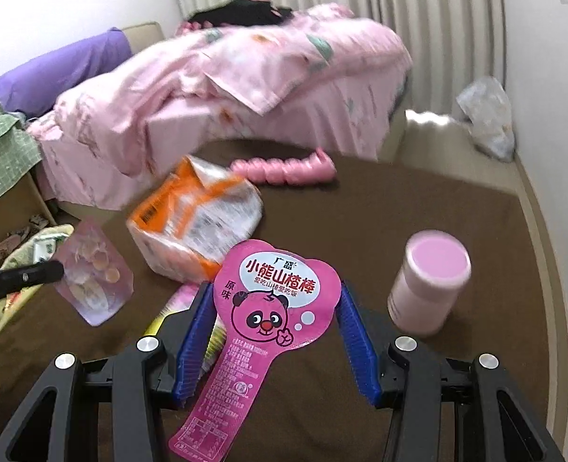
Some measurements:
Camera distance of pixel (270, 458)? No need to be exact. 6 inches
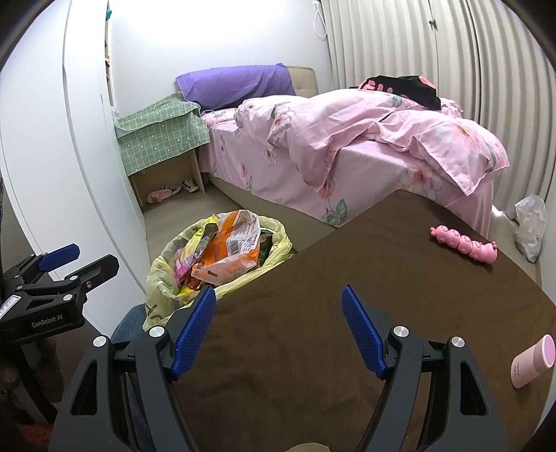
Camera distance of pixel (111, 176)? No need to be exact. 30 inches
